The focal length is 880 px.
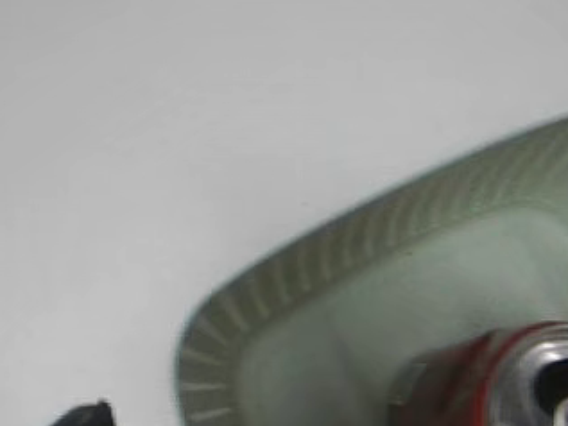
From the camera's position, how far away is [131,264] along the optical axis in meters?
0.380

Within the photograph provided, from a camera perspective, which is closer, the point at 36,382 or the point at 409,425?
the point at 409,425

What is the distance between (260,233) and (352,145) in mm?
58

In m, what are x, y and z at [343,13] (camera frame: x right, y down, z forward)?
(0.028, -0.093, 0.411)

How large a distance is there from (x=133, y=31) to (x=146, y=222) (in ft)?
0.289

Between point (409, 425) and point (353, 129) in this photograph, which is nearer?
point (409, 425)

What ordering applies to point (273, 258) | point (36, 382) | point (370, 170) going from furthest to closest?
1. point (370, 170)
2. point (36, 382)
3. point (273, 258)

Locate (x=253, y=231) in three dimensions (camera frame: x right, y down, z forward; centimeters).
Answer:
(-1.3, 0.8, 38.6)

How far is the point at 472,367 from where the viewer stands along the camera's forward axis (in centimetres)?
25.9

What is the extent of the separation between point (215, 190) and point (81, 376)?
9.7cm

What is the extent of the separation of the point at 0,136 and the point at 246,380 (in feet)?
0.488

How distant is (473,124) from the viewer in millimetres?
404

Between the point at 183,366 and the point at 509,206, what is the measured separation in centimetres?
17.6

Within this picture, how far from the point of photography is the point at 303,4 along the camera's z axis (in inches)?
16.18

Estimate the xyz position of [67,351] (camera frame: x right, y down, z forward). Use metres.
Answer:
(-0.090, 0.058, 0.370)

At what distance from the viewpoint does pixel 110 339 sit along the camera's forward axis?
372mm

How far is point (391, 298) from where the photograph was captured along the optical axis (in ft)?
1.250

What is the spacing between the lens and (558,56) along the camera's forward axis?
415mm

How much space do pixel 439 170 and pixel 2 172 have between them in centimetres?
18.9

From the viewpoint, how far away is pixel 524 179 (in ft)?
1.238

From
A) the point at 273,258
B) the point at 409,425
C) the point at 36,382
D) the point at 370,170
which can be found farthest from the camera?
the point at 370,170

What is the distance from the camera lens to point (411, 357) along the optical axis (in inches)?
14.82

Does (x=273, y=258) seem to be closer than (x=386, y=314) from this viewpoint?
Yes
